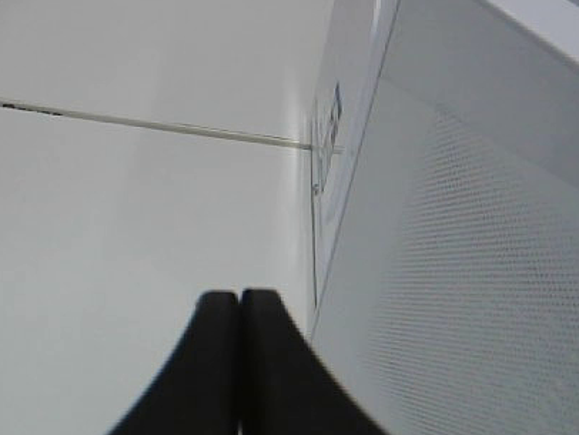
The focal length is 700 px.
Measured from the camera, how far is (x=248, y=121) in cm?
59.8

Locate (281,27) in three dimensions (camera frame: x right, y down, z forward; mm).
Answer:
(-8, -203, 741)

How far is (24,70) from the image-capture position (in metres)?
0.618

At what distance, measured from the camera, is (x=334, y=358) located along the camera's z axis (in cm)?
37.7

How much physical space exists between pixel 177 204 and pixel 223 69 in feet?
0.674

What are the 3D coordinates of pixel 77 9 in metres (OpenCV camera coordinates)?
(-0.225, -0.221, 0.722)

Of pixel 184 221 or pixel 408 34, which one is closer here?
pixel 408 34

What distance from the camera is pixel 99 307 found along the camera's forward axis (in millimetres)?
427

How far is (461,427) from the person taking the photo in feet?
0.917

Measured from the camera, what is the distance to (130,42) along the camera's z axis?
681mm

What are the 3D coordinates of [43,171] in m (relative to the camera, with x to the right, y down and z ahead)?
(-0.185, -0.034, 0.517)

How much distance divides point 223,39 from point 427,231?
482mm

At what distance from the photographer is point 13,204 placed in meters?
0.486

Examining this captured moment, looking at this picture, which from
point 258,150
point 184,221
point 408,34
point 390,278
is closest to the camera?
point 408,34

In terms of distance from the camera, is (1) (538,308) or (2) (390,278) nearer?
(1) (538,308)

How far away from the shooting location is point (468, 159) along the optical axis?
252mm

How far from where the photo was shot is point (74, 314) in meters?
0.420

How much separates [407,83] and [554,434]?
5.25 inches

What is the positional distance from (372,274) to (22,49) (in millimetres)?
474

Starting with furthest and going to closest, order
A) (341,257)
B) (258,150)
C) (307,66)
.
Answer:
(307,66) → (258,150) → (341,257)

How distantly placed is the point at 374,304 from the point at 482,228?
0.091 metres

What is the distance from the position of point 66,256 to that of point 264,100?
0.816 feet

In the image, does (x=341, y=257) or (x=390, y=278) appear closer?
(x=390, y=278)
